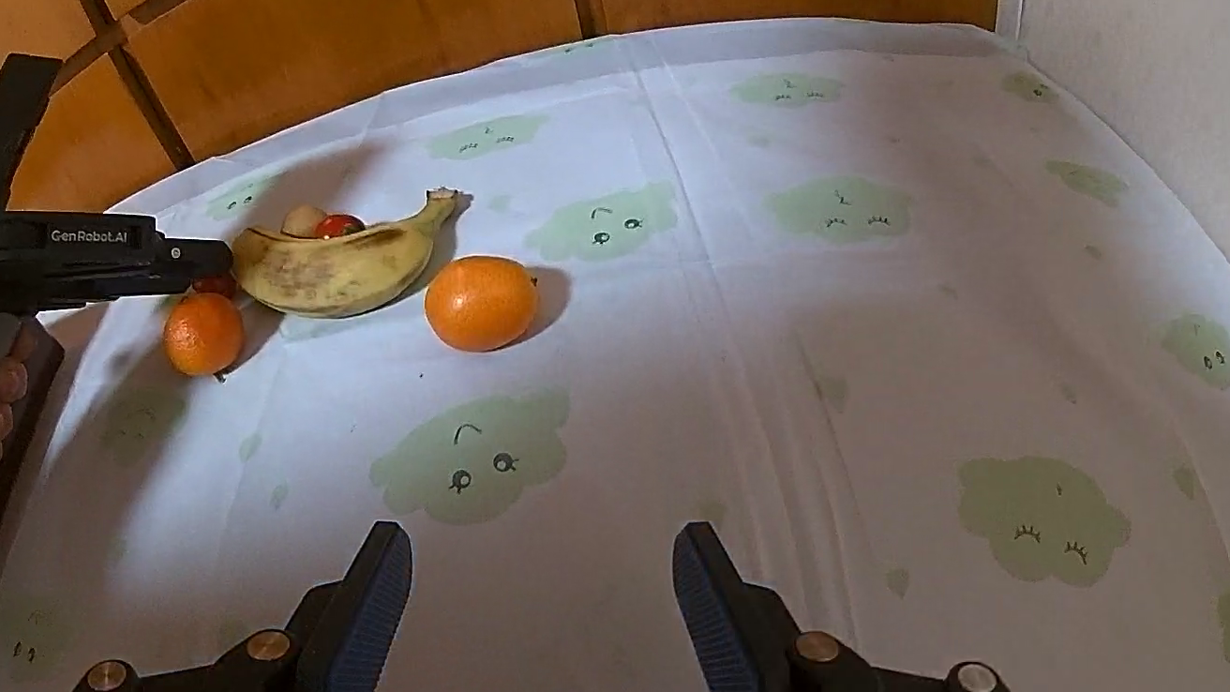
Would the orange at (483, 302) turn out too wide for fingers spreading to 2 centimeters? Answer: Yes.
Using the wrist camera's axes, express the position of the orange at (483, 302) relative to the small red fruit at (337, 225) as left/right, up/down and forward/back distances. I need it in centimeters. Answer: Right by 7.6 centimeters, down by 4.6 centimeters, back by 6.0 centimeters.
